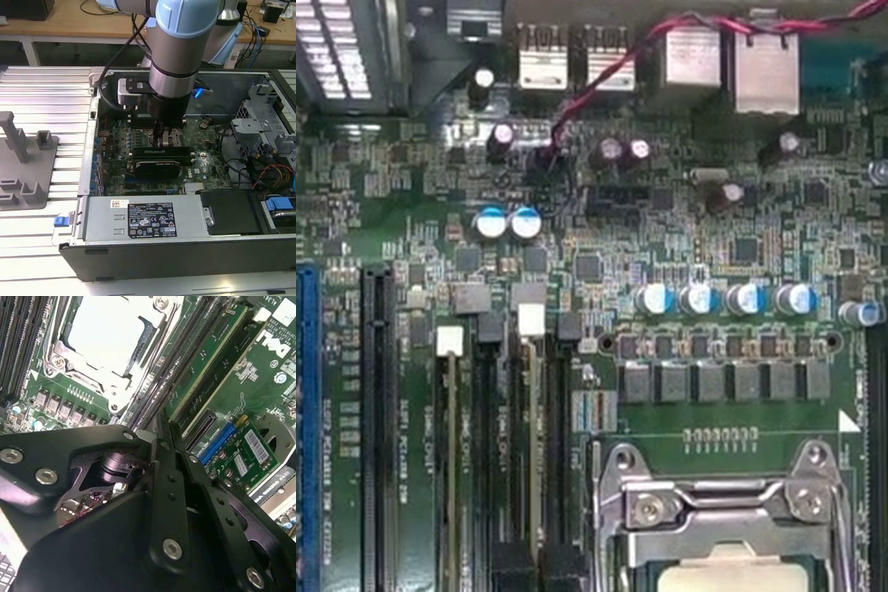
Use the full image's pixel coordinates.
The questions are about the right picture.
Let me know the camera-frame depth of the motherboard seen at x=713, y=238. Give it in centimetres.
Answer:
21.5 cm
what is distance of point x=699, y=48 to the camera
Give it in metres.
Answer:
0.186 m
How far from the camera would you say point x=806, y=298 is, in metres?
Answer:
0.212 m
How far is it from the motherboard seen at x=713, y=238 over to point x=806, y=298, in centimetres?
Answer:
3.0 cm
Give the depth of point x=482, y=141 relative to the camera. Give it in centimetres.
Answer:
20.2 cm
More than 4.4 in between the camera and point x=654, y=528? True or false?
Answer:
true
